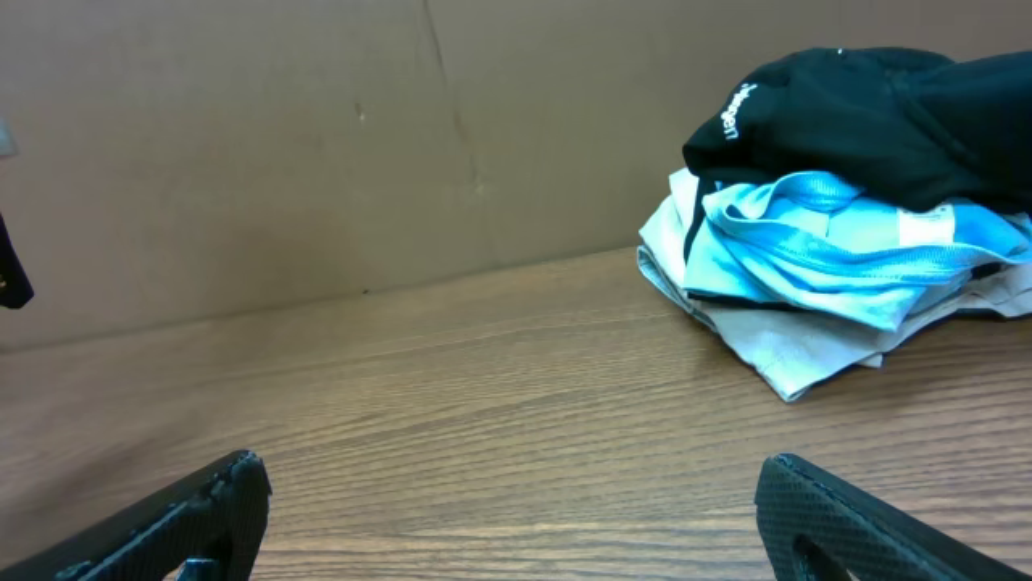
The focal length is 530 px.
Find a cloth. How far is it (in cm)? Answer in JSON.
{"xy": [811, 247], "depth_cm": 32.0}
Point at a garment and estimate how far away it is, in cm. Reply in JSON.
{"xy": [897, 118], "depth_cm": 30.2}
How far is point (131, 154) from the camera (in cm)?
60.5
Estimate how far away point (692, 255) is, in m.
0.373
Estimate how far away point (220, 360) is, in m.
0.606
